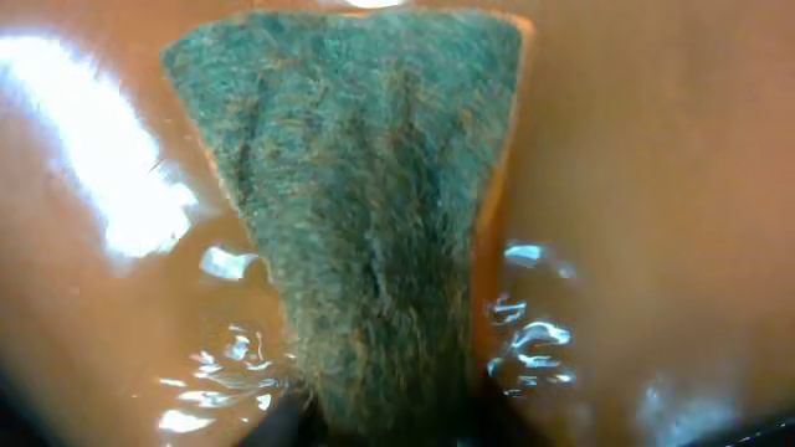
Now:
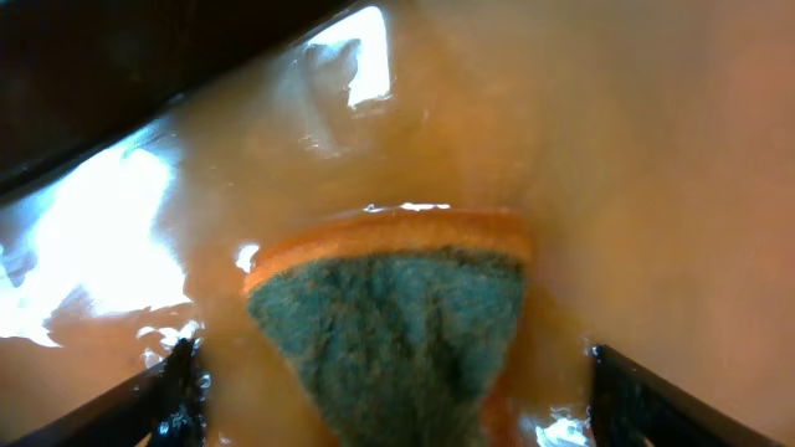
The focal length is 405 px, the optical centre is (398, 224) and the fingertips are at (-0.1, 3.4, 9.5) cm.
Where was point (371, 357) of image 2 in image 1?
[313, 133]
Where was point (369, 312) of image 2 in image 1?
[314, 77]
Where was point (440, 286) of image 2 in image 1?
[410, 43]
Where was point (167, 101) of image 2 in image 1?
out of view
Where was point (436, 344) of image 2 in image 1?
[403, 135]
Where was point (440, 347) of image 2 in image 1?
[409, 140]
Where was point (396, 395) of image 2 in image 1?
[341, 182]
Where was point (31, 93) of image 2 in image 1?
out of view
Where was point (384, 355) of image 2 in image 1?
[330, 134]
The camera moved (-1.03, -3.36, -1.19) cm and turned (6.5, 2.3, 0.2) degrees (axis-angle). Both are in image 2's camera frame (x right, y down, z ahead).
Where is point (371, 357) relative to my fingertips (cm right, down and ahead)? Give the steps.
Match in image 1: (313, 133)
Lens distortion: small
Without the rotation = (313, 133) rotated by (-6.5, -2.3, -0.2) degrees = (297, 180)
Parallax in y = 180 - 357 = -177 px
Pixels from centre = 180 - 224 = -44 px
Depth = (focal length * move down - pixels from centre * move ahead) / parallax = (405 * (-3.36) - (-44) * (-1.19)) / (-177) = (-1360.8 - 52.36) / (-177) = -1413.16 / (-177) = 8.0 cm
Right of the camera = (x - centre x) * depth / focal length = (371 - 398) * 8.0 / 405 = -0.5 cm
Down from the camera = (y - centre y) * depth / focal length = (357 - 224) * 8.0 / 405 = 2.6 cm
Offset = (right, down, depth) - fingertips = (-0.5, 2.6, 8.0) - (-0.1, 3.4, 9.5) = (-0.4, -0.8, -1.5) cm
Between the fingers? maybe
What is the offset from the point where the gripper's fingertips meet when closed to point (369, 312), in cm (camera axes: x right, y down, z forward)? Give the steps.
Match in image 1: (314, 77)
Lens distortion: small
Without the rotation = (314, 77) rotated by (-6.5, -2.3, -0.2) degrees = (300, 126)
Parallax in y = 126 - 312 = -186 px
Pixels from centre = 126 - 224 = -98 px
Depth = (focal length * move down - pixels from centre * move ahead) / parallax = (405 * (-3.36) - (-98) * (-1.19)) / (-186) = (-1360.8 - 116.62) / (-186) = -1477.42 / (-186) = 7.9 cm
Right of the camera = (x - centre x) * depth / focal length = (369 - 398) * 7.9 / 405 = -0.6 cm
Down from the camera = (y - centre y) * depth / focal length = (312 - 224) * 7.9 / 405 = 1.7 cm
Offset = (right, down, depth) - fingertips = (-0.6, 1.7, 7.9) - (-0.1, 3.4, 9.5) = (-0.5, -1.7, -1.6) cm
Between the fingers? no
